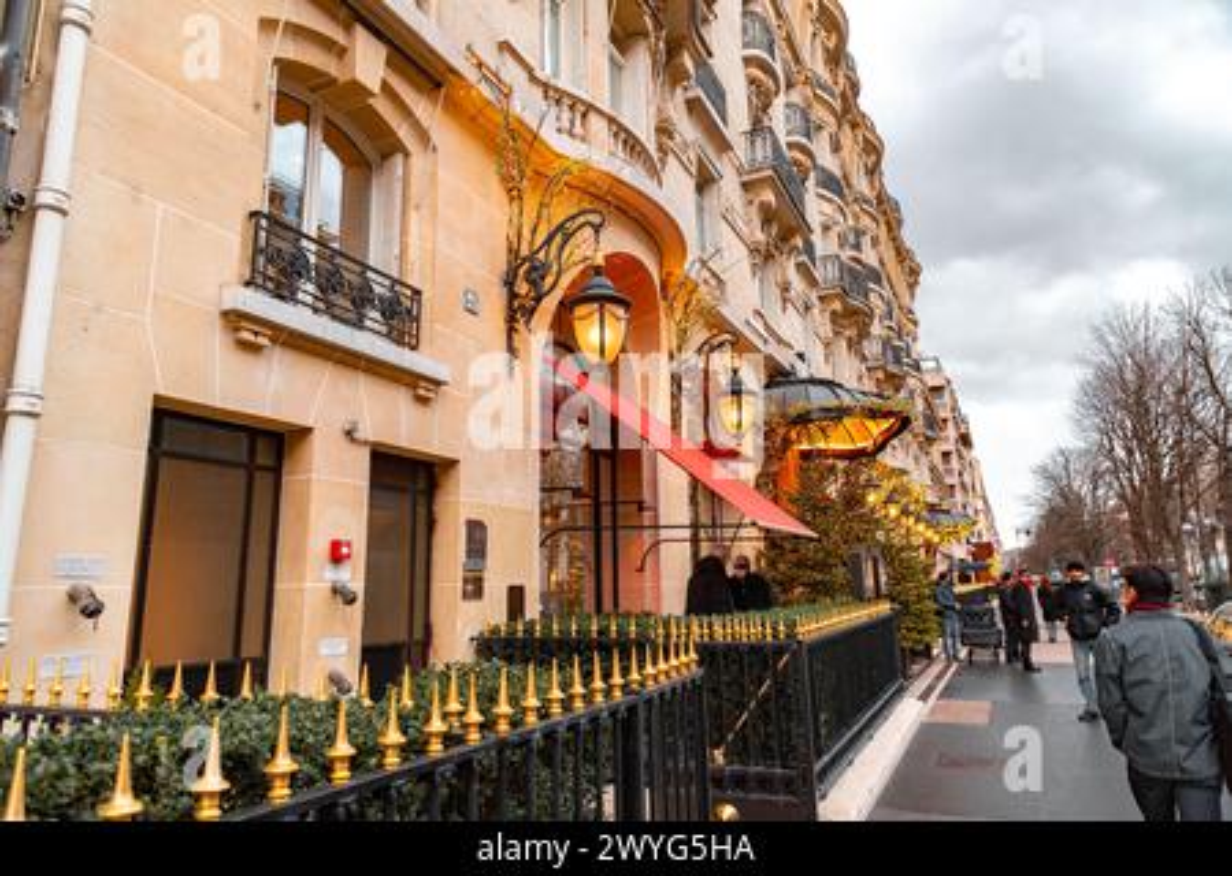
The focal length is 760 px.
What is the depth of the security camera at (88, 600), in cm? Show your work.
Opposite edges: (71, 584), (99, 620)
Actual span ≈ 23.1 cm
Span in the image = √((99 - 71)² + (620 - 584)²) = 46 px
Depth = focal length · actual span / span in the image = 760 · 23.1 / 46 = 381.7 cm
